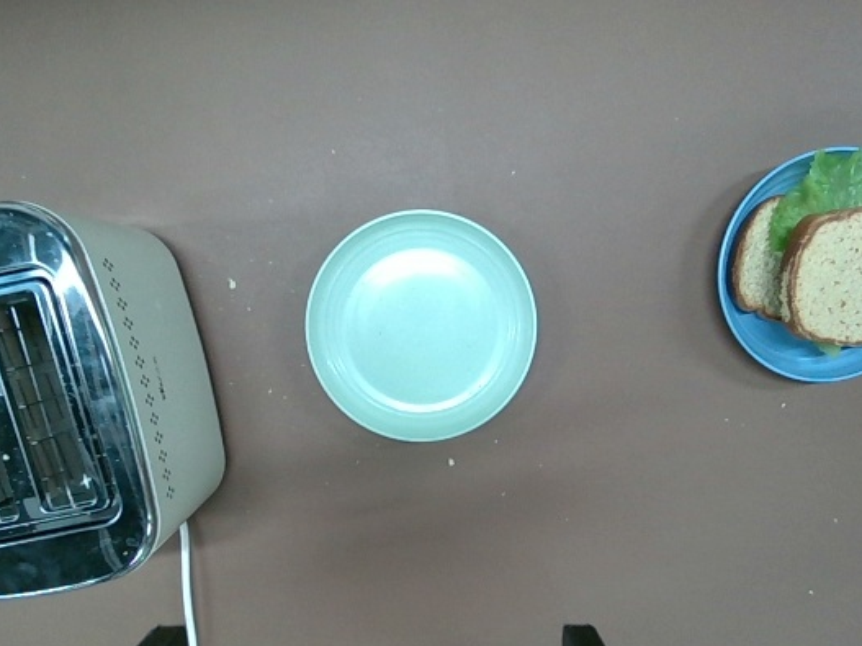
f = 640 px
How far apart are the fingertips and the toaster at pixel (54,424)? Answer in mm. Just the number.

331

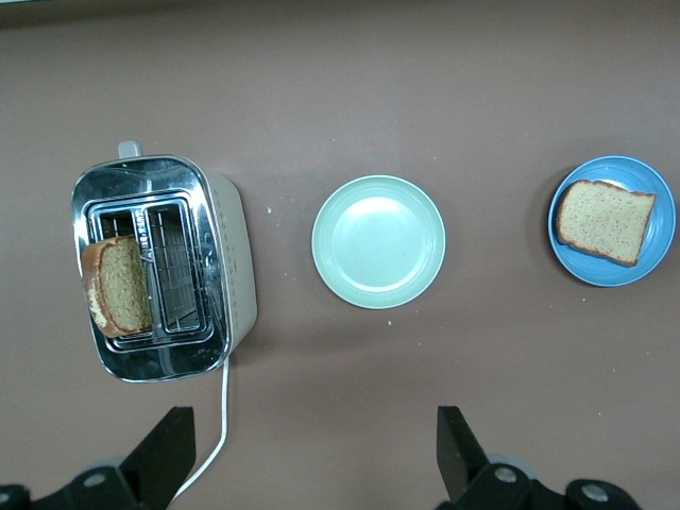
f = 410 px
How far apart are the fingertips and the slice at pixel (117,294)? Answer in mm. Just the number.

342

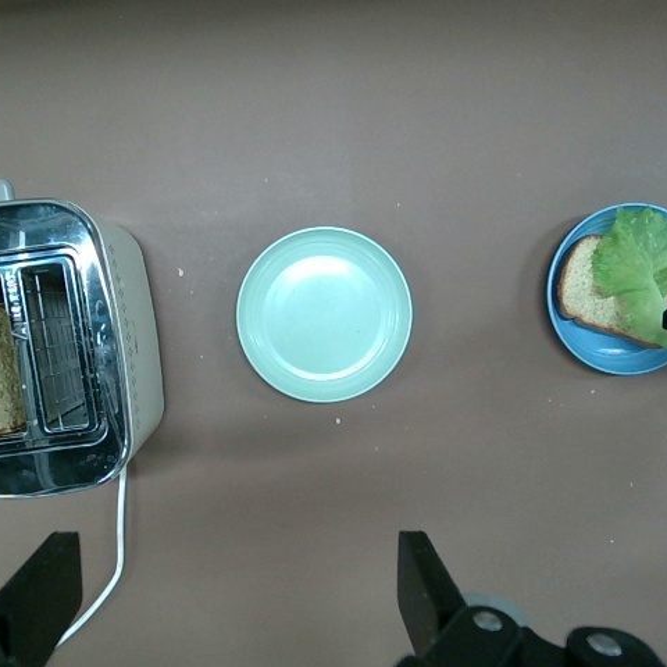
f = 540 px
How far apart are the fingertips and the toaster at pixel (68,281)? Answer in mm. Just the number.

334

